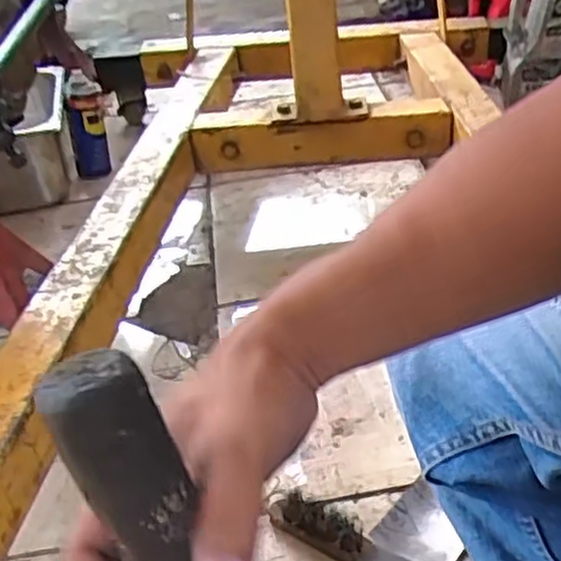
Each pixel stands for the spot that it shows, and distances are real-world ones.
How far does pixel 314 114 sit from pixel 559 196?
91.7cm

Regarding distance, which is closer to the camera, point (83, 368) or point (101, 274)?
point (83, 368)

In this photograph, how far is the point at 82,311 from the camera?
816 mm

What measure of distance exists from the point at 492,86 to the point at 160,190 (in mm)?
917

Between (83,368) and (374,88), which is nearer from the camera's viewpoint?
(83,368)

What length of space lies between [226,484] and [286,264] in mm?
932

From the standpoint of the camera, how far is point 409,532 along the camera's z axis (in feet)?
2.371

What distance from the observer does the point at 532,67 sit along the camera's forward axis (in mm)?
1446

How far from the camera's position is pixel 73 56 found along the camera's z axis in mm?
1716

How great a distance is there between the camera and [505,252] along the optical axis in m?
0.325

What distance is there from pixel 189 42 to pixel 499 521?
1.259m

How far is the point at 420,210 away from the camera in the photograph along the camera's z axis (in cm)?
32.2

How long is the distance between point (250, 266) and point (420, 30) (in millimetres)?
663

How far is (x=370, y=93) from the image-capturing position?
1.808m

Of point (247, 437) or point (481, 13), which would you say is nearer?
point (247, 437)

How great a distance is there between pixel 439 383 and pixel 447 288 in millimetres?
138

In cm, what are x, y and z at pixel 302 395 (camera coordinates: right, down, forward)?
(1.0, 5.2, 32.6)

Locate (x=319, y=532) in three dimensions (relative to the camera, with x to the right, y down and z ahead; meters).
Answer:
(0.038, 0.250, 0.700)

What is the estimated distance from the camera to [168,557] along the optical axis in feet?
0.874

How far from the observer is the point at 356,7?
2304 millimetres

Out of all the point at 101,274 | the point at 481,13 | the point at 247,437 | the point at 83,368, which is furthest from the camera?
the point at 481,13

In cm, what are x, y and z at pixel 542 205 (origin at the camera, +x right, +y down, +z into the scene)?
(11.4, -3.2, 31.8)

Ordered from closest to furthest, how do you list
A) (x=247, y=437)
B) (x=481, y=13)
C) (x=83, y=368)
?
1. (x=83, y=368)
2. (x=247, y=437)
3. (x=481, y=13)
